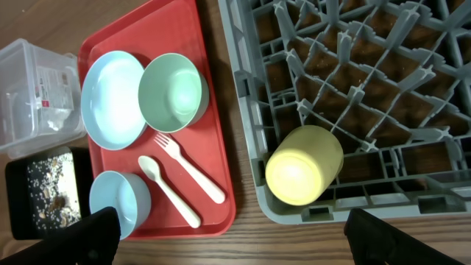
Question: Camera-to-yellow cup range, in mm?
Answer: 217 millimetres

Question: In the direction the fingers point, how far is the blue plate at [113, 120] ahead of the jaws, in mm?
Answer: 361 millimetres

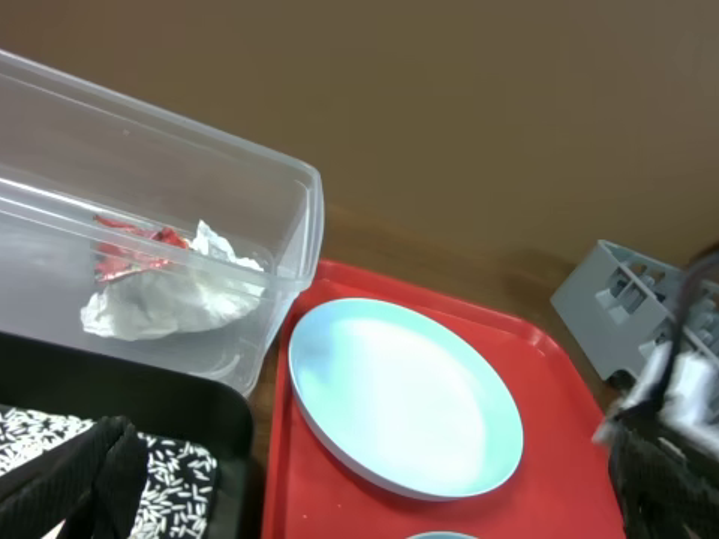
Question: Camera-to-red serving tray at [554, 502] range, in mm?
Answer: 342 millimetres

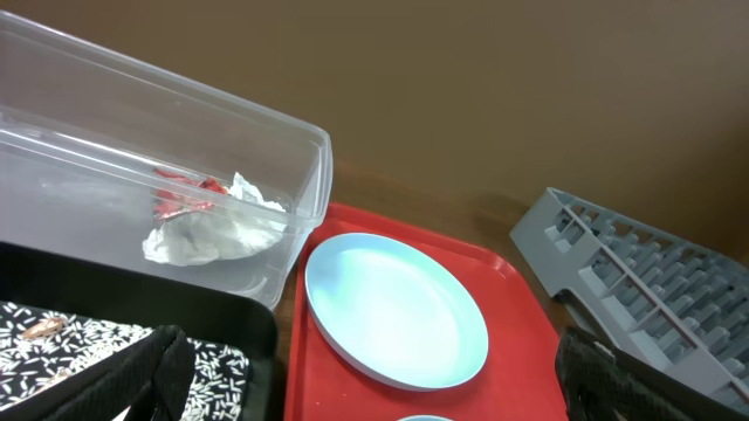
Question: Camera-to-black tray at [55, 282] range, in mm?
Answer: 235 millimetres

